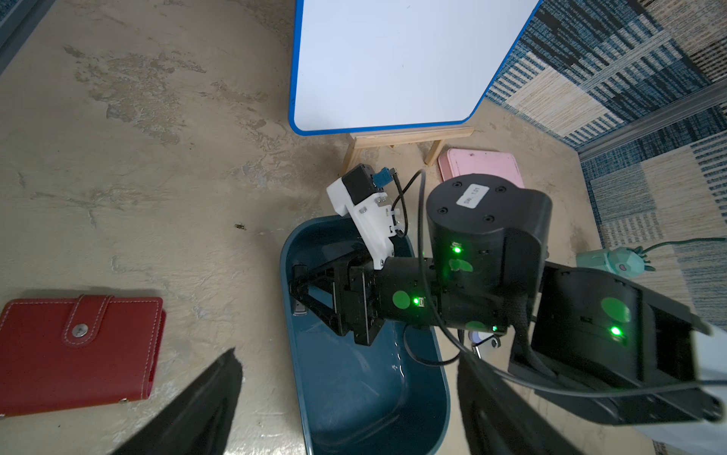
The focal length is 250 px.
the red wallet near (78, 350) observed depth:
8.0 inches
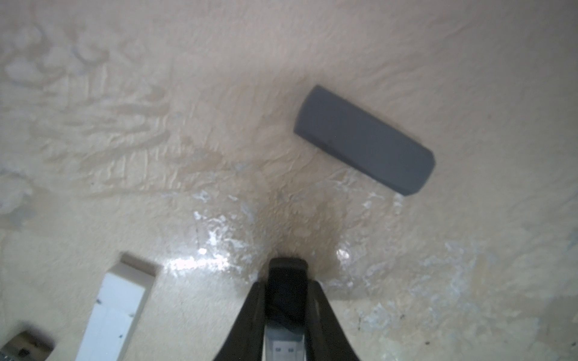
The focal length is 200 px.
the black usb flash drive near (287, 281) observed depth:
3.4 inches
